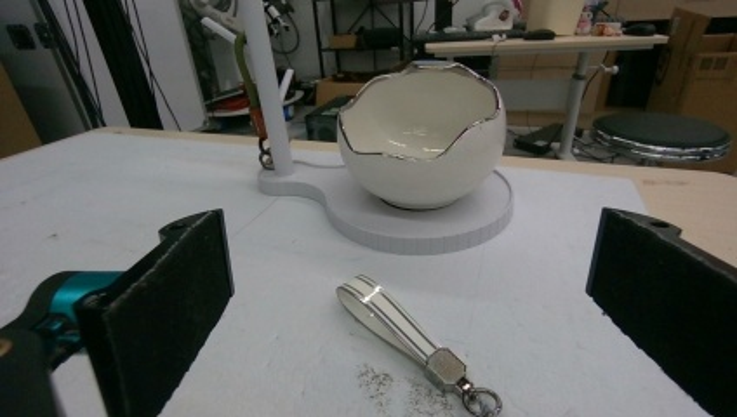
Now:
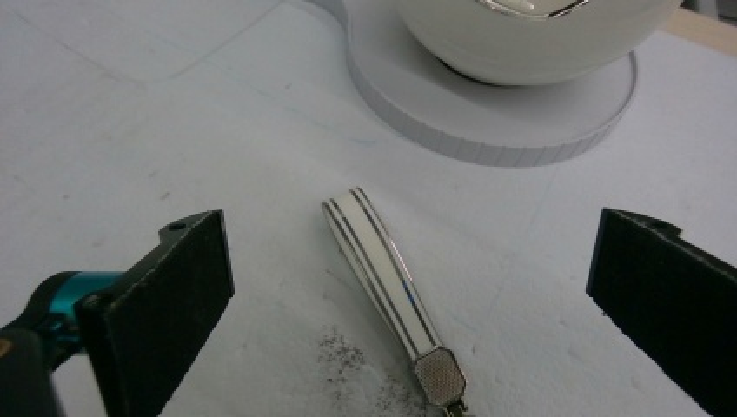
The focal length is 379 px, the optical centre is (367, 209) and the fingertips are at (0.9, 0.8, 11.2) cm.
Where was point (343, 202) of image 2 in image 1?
[353, 283]
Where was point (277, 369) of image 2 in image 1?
[331, 399]
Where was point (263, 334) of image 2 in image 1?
[315, 381]
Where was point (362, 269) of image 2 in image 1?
[375, 316]
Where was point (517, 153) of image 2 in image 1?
[454, 239]
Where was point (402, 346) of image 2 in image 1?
[415, 356]
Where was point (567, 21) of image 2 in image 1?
[449, 157]
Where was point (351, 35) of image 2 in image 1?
[330, 203]
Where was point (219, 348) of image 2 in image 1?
[285, 396]
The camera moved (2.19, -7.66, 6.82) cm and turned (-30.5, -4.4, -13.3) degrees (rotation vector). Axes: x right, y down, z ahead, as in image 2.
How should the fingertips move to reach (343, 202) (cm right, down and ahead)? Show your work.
In image 1: (353, 283)
Lens distortion: small
Without the rotation = (353, 283) rotated by (30.5, 4.4, 13.3) degrees = (390, 75)
Shift in y = 75 - 202 = -127 px
Pixels from centre = 75 - 209 = -134 px
Depth = (focal length * move down - pixels from centre * move ahead) / shift = (379 * (-7.66) - (-134) * 6.82) / (-127) = (-2903.14 - (-913.88)) / (-127) = -1989.26 / (-127) = 15.7 cm
Right of the camera = (x - centre x) * depth / focal length = (343 - 367) * 15.7 / 379 = -1.0 cm
Down from the camera = (y - centre y) * depth / focal length = (202 - 209) * 15.7 / 379 = -0.3 cm
From the fingertips = (right, down, depth) - fingertips = (-1.0, -0.3, 15.7) - (0.9, 0.8, 11.2) = (-1.9, -1.1, 4.5) cm
Between the fingers? no
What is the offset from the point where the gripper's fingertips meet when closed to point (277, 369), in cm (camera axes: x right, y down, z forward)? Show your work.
In image 1: (331, 399)
Lens distortion: small
Without the rotation = (331, 399) rotated by (30.5, 4.4, 13.3) degrees = (347, 176)
Shift in y = 176 - 369 = -193 px
Pixels from centre = 176 - 209 = -33 px
Depth = (focal length * move down - pixels from centre * move ahead) / shift = (379 * (-7.66) - (-33) * 6.82) / (-193) = (-2903.14 - (-225.06)) / (-193) = -2678.08 / (-193) = 13.9 cm
Right of the camera = (x - centre x) * depth / focal length = (277 - 367) * 13.9 / 379 = -3.3 cm
Down from the camera = (y - centre y) * depth / focal length = (369 - 209) * 13.9 / 379 = 5.9 cm
From the fingertips = (right, down, depth) - fingertips = (-3.3, 5.9, 13.9) - (0.9, 0.8, 11.2) = (-4.2, 5.1, 2.7) cm
Between the fingers? no
